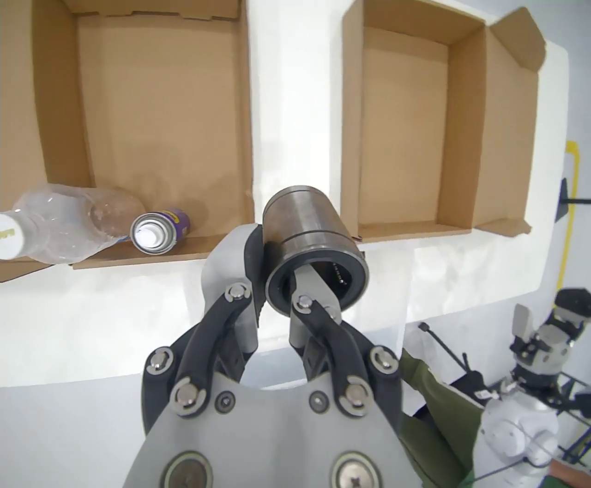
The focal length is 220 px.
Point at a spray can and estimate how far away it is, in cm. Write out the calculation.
Position in the image: (159, 228)
Edge pixels: (157, 212), (162, 254)
Size in pixels = sqrt((162 - 157)**2 + (254 - 212)**2) = 42 px
Real size ~ 4.5 cm
Depth = focal length * real size / size in pixels = 220 * 4.5 / 42 = 23.6 cm
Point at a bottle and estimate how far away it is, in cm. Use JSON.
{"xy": [60, 222], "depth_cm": 15.6}
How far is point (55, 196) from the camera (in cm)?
15.3
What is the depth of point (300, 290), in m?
0.101
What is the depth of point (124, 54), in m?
0.252
